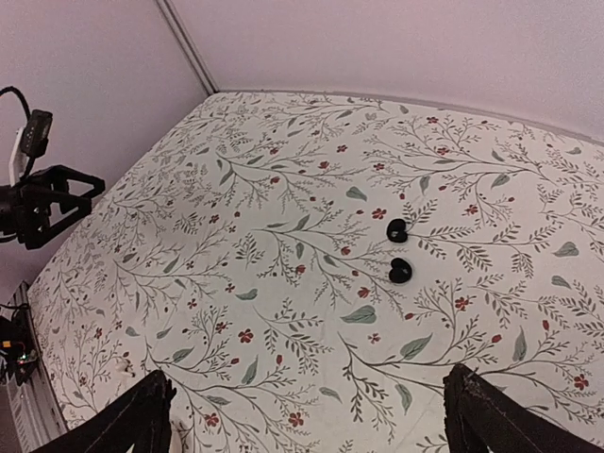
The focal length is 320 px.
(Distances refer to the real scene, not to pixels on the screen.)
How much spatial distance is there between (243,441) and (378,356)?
0.489 ft

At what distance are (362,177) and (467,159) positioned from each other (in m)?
0.141

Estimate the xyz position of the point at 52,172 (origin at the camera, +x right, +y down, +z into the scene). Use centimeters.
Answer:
(-32.6, -6.8, 32.7)

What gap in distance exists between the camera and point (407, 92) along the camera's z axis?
501mm

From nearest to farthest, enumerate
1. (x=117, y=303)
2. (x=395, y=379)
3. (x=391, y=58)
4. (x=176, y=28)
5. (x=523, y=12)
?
(x=395, y=379), (x=523, y=12), (x=117, y=303), (x=391, y=58), (x=176, y=28)

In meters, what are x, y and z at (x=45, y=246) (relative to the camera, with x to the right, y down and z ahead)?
(-0.630, 0.054, 0.613)

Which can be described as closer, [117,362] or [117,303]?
[117,362]

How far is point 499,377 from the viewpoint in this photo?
0.212m

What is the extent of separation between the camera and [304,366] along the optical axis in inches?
11.01

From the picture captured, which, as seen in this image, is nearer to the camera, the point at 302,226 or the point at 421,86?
the point at 302,226

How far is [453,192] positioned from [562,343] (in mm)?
206

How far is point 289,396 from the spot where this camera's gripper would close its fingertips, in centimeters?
20.1

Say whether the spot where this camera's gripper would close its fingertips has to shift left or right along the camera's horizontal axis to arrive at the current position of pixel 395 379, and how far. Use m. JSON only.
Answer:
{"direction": "right", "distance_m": 0.078}

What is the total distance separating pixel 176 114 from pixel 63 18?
1.348 feet

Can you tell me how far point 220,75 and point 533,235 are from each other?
0.795 meters

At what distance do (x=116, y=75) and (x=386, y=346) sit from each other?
0.805 meters

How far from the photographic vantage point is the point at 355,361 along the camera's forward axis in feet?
0.877

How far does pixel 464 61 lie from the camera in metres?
0.394

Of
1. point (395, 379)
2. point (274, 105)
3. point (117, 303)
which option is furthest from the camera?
point (274, 105)

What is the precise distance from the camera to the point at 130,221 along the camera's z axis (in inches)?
21.30

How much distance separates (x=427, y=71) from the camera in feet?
1.468

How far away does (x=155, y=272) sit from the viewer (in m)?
0.429

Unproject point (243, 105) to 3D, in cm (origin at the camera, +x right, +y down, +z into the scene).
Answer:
(-13.2, -26.7, 68.1)

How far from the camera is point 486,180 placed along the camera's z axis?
34.0 centimetres

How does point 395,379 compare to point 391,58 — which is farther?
point 391,58

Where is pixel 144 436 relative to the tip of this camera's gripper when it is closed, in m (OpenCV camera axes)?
(-0.050, 0.013, -0.017)

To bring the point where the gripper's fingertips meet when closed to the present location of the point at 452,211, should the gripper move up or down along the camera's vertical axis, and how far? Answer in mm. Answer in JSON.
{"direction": "up", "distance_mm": 66}
